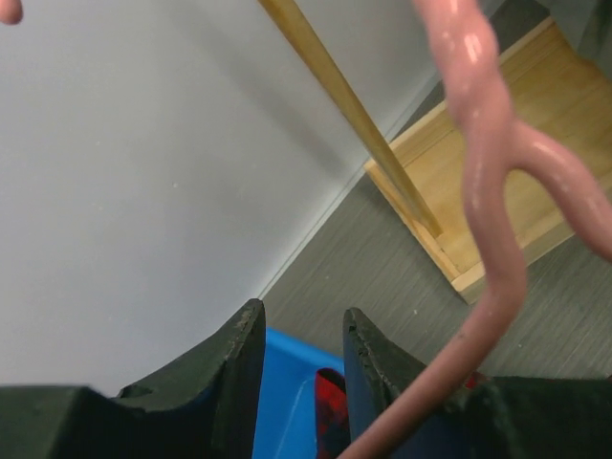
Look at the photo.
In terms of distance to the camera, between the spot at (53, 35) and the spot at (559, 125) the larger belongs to the spot at (559, 125).
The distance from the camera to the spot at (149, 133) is 0.471 meters.
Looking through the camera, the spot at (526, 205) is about 0.478 meters away.
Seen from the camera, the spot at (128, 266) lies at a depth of 0.542 meters.
